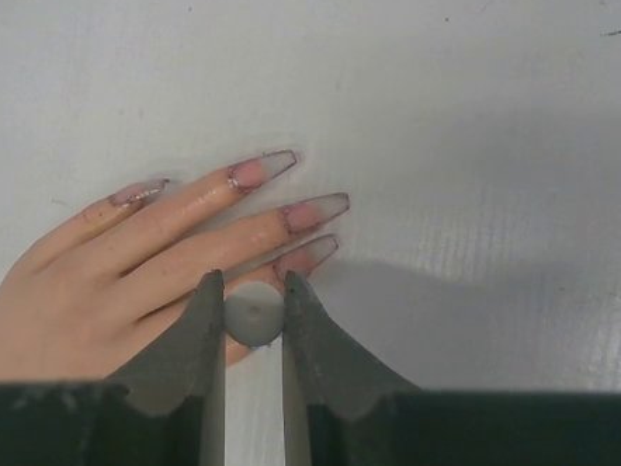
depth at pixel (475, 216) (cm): 17.5
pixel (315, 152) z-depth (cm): 19.8
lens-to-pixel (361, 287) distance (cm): 18.9
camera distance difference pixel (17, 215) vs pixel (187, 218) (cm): 6.7
